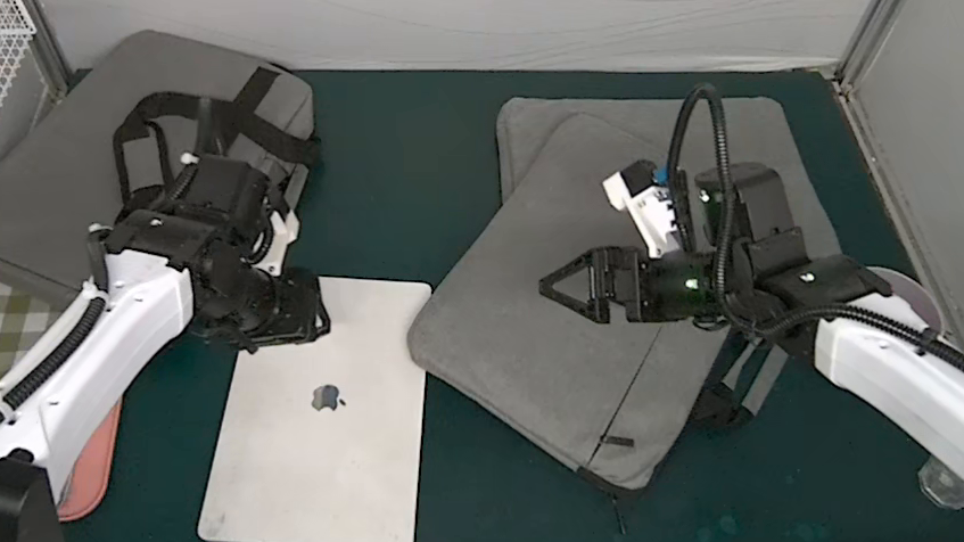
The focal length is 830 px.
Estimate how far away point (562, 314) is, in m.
0.936
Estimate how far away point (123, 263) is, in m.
0.578
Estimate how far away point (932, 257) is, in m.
1.097
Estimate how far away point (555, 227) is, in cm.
102.1
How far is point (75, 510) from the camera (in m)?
0.839
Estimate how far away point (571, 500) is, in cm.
85.4
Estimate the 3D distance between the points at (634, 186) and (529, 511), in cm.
35.2
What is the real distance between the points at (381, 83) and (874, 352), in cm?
72.0
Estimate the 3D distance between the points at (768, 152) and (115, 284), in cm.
87.3
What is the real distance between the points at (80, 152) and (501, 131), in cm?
56.0
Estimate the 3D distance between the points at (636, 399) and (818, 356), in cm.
31.9
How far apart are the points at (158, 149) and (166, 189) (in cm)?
6.8
